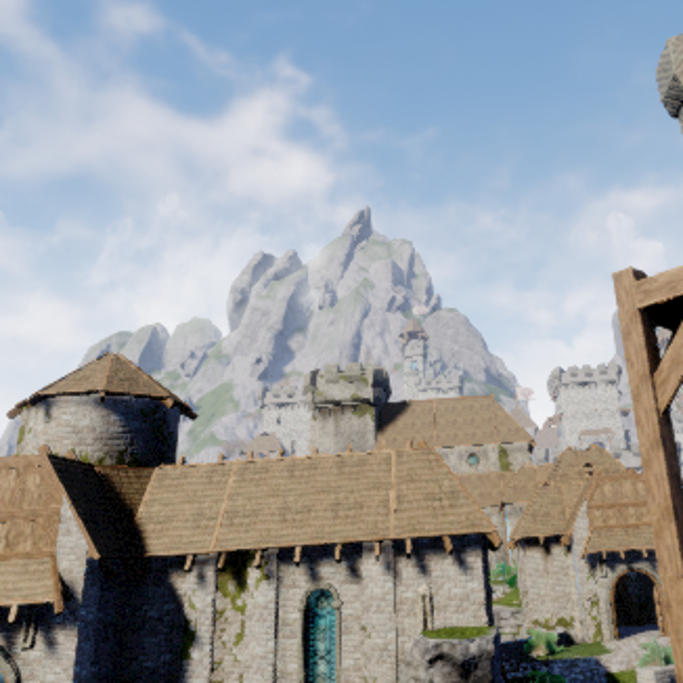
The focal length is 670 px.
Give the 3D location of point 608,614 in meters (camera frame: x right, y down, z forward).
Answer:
(15.33, 15.59, 36.87)

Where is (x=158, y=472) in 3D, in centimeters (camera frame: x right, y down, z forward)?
(-654, 484, 2705)

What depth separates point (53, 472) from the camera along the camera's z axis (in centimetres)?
2302

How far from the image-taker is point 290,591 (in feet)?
77.1

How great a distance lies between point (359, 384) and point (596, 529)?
3317cm

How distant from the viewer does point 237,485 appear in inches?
1018

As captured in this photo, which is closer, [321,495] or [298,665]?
[298,665]

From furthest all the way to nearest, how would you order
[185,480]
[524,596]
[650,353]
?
1. [524,596]
2. [185,480]
3. [650,353]

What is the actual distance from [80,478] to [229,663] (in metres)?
7.77

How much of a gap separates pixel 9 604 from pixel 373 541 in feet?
34.2

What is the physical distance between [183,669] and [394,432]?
149 feet

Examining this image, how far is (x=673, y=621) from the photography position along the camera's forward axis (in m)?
6.13

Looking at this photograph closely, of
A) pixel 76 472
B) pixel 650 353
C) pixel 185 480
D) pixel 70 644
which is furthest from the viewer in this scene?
pixel 185 480

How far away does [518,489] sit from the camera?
57.3 m

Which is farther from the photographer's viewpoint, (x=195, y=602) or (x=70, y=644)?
(x=195, y=602)

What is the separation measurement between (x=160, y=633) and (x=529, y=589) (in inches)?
991

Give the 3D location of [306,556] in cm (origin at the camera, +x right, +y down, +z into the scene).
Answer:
(-95, 725, 2373)

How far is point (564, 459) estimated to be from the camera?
49.7 meters

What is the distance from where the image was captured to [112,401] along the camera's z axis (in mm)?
27435

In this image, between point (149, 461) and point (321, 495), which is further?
point (149, 461)

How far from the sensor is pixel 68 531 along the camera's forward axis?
73.3 feet

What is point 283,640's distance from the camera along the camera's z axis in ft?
75.8

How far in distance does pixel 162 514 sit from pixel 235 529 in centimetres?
288
